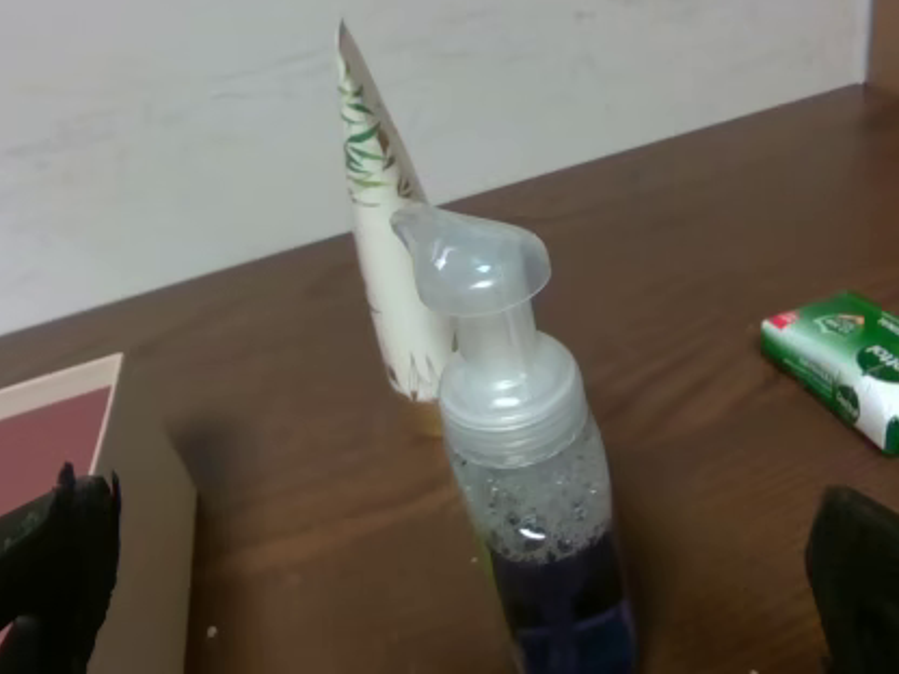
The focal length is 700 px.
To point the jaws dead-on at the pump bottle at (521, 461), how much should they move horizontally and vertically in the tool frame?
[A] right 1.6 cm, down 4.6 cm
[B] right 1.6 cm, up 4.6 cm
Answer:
[A]
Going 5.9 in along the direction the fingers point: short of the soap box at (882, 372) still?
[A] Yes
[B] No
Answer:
[A]
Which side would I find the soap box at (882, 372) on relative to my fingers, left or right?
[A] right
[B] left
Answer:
[A]
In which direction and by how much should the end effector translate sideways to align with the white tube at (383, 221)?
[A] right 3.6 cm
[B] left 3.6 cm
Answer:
[B]
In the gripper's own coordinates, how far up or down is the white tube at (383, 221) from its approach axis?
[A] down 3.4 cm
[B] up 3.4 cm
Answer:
[A]
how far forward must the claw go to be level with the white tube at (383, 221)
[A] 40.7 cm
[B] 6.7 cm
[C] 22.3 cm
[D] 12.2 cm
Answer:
[C]
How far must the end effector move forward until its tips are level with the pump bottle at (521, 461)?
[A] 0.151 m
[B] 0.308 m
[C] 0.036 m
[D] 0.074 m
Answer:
[D]
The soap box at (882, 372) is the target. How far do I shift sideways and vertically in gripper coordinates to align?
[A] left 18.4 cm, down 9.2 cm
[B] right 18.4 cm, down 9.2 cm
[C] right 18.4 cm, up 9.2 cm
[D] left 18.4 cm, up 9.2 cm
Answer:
[B]
